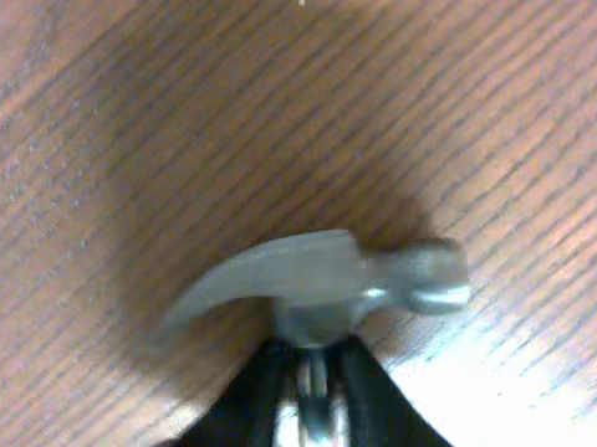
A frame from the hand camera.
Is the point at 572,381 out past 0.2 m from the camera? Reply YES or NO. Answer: NO.
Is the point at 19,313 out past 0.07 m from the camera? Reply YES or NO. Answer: YES.
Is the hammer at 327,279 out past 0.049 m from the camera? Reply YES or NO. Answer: YES.
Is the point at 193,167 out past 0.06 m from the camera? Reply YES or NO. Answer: YES.
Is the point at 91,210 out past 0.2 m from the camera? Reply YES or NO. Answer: NO.
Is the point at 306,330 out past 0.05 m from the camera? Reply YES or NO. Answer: YES.
